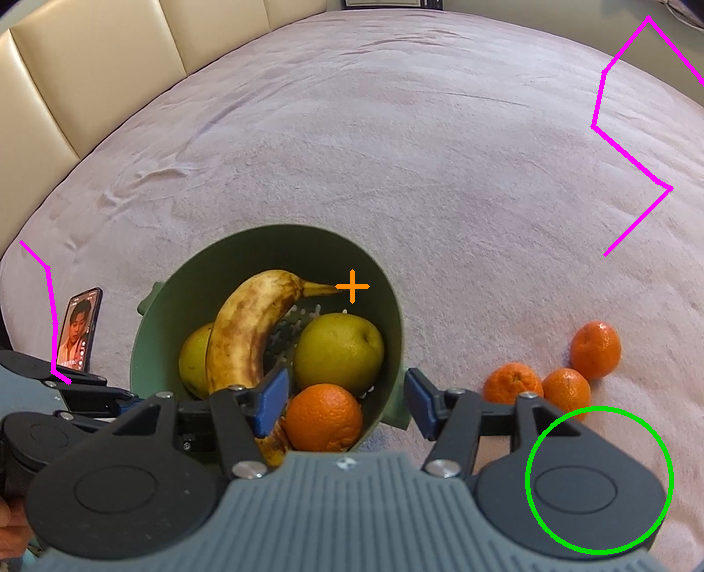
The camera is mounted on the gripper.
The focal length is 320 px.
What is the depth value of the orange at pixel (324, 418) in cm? 18.1 cm
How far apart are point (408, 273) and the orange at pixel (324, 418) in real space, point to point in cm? 16.8 cm
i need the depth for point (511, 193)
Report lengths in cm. 34.0 cm
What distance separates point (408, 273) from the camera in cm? 30.3 cm
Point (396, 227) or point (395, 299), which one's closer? point (395, 299)
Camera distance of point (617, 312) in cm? 24.0 cm
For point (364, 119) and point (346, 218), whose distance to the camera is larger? point (364, 119)
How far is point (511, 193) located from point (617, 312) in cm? 18.2 cm
